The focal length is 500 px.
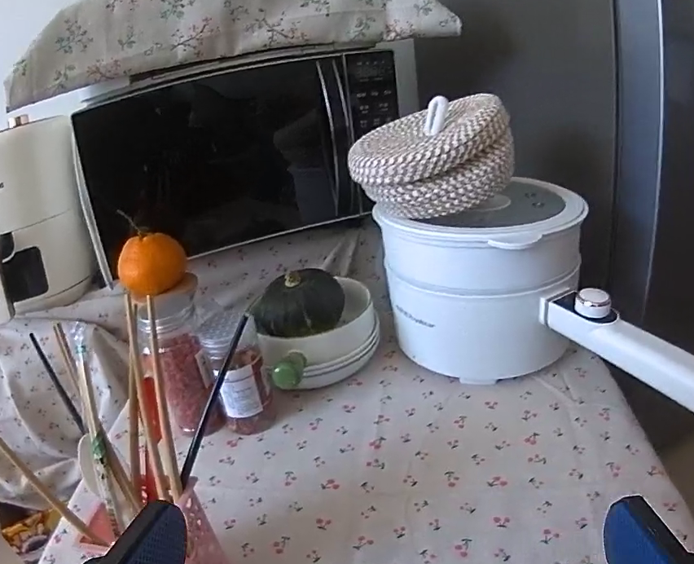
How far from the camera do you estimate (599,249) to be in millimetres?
611

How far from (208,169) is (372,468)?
0.436 metres

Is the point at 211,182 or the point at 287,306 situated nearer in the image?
the point at 287,306

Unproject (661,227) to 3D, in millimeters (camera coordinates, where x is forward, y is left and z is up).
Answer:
(514, -369, 77)

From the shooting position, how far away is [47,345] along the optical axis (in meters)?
0.639

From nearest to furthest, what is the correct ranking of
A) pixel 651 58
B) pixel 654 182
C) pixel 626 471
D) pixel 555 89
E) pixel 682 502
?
pixel 682 502 < pixel 626 471 < pixel 651 58 < pixel 654 182 < pixel 555 89

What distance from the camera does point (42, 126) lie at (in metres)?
0.621

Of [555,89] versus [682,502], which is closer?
[682,502]

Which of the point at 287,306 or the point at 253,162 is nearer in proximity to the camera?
the point at 287,306

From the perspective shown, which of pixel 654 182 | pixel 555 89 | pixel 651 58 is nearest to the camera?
pixel 651 58

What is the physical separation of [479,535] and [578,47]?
581mm

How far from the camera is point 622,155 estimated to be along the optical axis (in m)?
0.534

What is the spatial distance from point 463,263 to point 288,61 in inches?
14.68

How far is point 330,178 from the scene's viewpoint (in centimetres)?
70.7

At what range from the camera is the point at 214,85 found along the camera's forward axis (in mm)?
605

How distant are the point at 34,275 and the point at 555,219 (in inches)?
27.50

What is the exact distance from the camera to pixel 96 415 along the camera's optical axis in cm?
30.5

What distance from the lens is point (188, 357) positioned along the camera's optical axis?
0.480 meters

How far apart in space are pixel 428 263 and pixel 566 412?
207 mm

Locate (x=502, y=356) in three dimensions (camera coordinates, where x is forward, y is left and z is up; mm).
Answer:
(500, -162, -76)

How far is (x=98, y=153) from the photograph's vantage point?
58.0 centimetres

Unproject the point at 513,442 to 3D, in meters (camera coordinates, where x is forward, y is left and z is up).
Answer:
(0.438, -0.157, -0.150)

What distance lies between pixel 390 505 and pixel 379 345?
10.09 inches
